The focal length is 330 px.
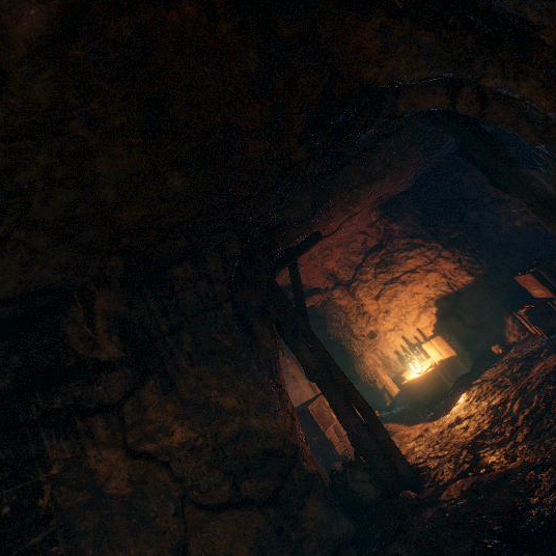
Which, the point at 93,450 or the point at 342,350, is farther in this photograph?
the point at 342,350

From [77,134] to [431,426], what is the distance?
789 cm

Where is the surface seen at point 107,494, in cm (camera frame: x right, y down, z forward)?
(-176, 221, 339)

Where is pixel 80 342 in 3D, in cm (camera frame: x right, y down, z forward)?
(-232, 75, 379)

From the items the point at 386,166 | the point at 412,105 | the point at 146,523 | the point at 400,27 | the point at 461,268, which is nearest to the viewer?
the point at 400,27

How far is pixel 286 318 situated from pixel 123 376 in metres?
2.96

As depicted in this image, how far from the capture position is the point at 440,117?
5.33m

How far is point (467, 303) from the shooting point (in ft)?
29.2

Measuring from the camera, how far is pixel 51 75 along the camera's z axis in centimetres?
191

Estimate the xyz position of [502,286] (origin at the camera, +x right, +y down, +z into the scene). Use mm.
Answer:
(5413, 192, 8374)

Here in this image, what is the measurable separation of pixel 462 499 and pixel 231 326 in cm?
371

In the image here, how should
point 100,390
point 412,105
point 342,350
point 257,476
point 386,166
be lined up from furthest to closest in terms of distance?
point 342,350 > point 386,166 > point 257,476 > point 412,105 > point 100,390

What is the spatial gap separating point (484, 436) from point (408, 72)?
520cm

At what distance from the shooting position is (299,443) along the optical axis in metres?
5.34

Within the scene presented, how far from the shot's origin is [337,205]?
21.4 ft

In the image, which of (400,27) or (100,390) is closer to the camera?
(400,27)

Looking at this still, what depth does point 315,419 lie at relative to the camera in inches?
332

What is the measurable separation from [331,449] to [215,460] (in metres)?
5.07

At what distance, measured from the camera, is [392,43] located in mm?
2985

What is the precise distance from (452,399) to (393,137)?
18.6ft

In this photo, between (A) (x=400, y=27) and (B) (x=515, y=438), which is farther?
(B) (x=515, y=438)

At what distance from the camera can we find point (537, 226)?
797 centimetres

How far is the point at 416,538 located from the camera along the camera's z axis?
12.8ft
